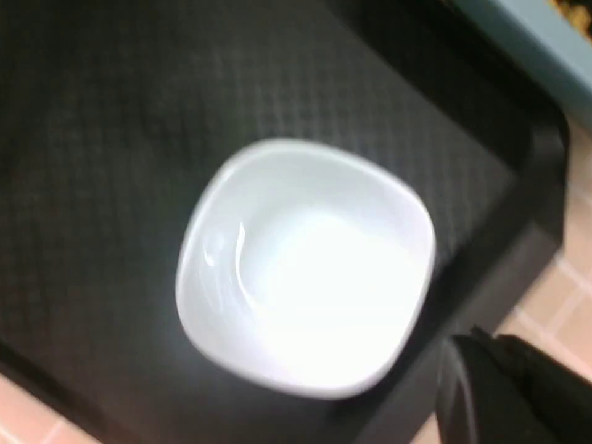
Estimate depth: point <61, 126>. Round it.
30 centimeters
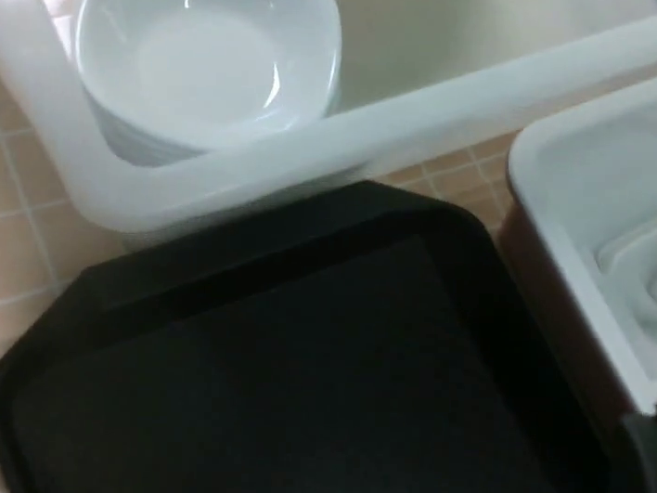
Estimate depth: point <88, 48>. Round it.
43 centimeters
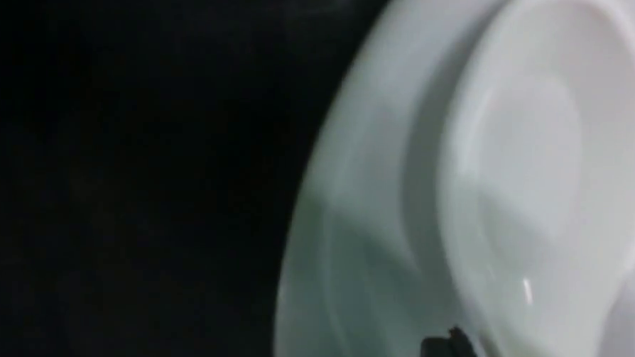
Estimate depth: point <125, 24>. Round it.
13 centimeters
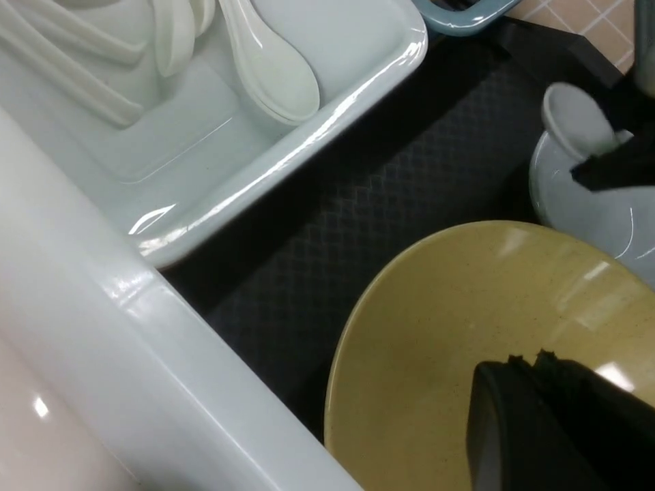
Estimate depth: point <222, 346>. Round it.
19 centimeters
